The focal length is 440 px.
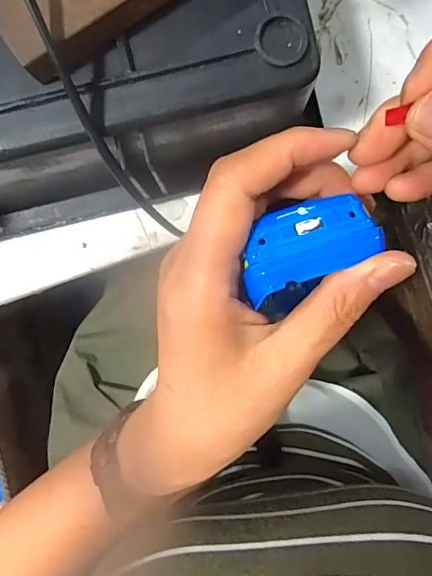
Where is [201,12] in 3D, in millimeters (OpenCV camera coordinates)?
(-5, -108, 167)

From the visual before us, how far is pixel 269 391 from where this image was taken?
156 millimetres

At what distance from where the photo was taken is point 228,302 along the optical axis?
14.4 centimetres

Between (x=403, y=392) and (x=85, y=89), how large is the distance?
1.356 ft

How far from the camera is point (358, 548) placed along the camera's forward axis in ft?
0.685

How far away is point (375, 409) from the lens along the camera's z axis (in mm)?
405

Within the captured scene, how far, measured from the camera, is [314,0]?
24.9cm

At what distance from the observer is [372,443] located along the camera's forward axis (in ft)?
1.262

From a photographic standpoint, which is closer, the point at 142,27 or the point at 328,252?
the point at 328,252

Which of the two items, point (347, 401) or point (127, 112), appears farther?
point (347, 401)

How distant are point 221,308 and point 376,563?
145 millimetres

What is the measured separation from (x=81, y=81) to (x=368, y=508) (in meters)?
0.232

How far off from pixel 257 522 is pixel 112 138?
0.196 metres

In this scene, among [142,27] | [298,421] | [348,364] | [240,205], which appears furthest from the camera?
[348,364]

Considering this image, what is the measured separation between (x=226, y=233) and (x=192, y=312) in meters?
0.028

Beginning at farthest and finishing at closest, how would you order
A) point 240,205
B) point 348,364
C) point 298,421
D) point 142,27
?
1. point 348,364
2. point 298,421
3. point 142,27
4. point 240,205

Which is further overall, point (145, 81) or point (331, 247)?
point (145, 81)

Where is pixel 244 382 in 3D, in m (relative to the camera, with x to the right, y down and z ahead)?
(0.010, 0.032, 0.155)

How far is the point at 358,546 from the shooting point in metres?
0.209

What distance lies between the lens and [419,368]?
664mm

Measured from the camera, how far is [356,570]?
20.0cm

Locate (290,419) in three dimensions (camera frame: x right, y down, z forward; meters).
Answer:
(0.064, 0.111, 0.384)
